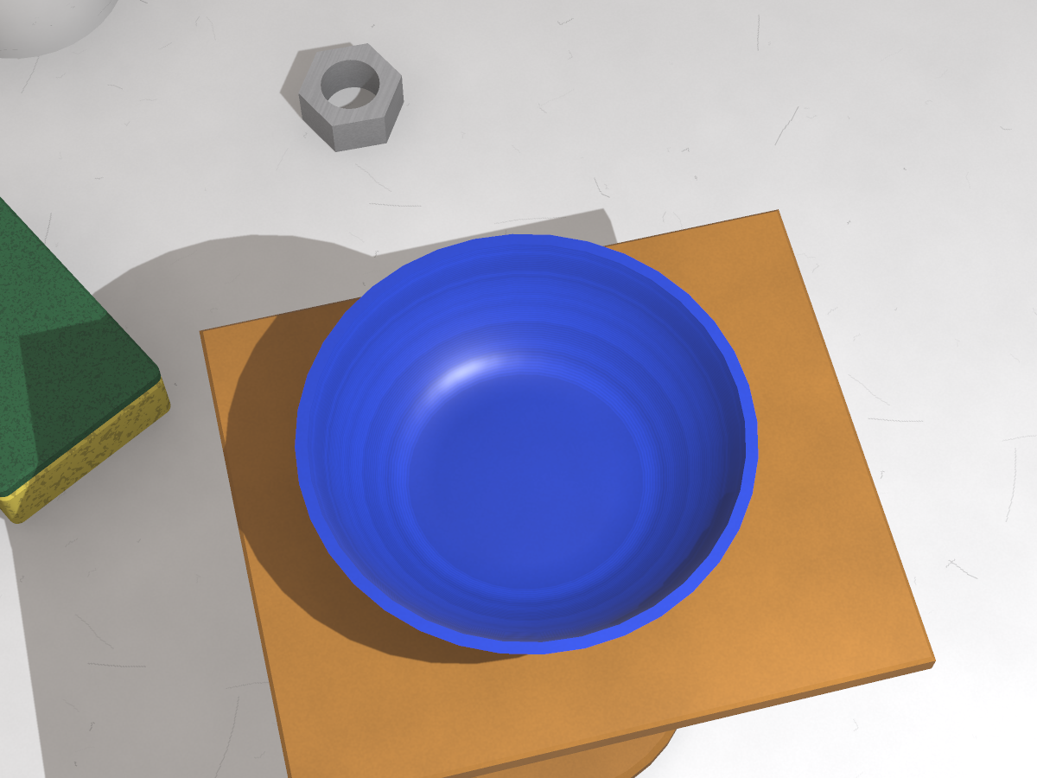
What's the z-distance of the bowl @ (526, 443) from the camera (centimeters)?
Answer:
about 52.9 centimetres
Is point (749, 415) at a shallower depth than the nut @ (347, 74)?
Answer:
yes
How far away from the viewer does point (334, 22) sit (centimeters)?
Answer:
about 76.0 centimetres
